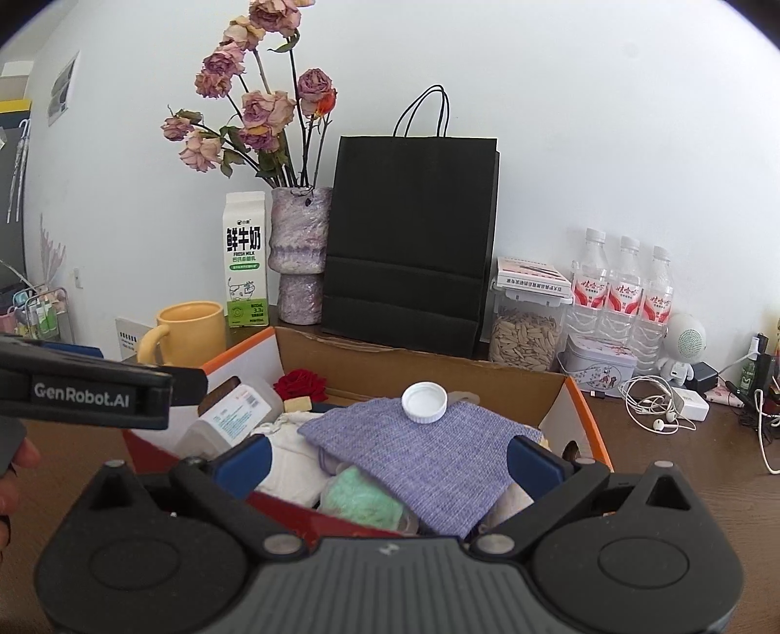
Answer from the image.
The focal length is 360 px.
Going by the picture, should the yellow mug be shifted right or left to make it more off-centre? Left.
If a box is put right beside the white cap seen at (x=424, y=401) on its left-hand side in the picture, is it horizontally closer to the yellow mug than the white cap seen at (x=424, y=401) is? Yes.
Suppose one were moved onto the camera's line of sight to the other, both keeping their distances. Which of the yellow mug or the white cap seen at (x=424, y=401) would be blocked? The yellow mug.
